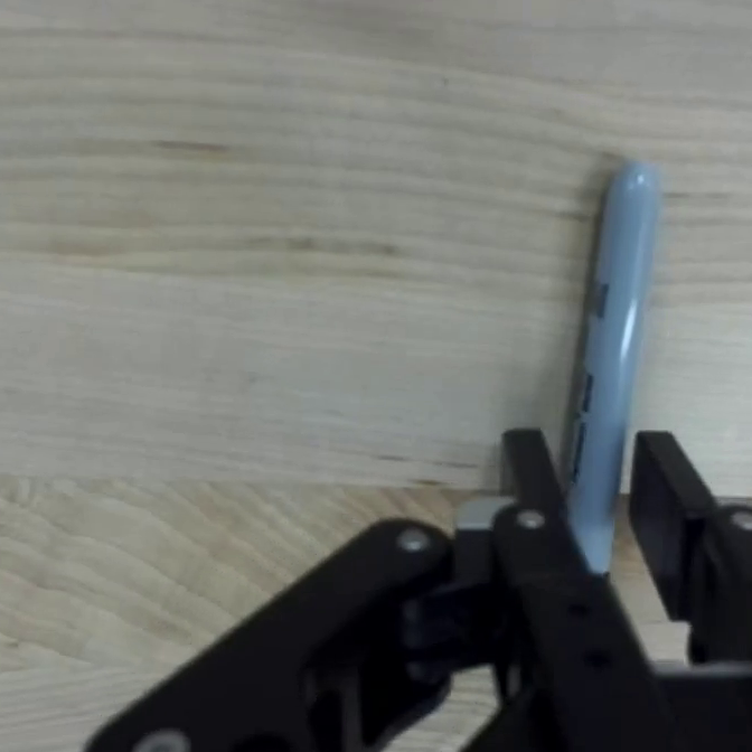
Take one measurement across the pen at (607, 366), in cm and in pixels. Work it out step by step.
Physical size ≈ 1.2 cm
Edge pixels: (577, 362), (636, 370)
Size in pixels = sqrt((636 - 577)^2 + (370 - 362)^2) = 60 px
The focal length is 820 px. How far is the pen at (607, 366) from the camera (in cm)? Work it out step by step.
Depth = focal length * physical size / size in pixels = 820 * 1.2 / 60 = 16.4 cm
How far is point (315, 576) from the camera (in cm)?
11.1
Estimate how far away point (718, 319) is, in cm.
17.7
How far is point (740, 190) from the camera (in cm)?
17.1
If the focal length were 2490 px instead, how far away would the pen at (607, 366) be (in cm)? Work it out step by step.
Depth = focal length * physical size / size in pixels = 2490 * 1.2 / 60 = 49.8 cm
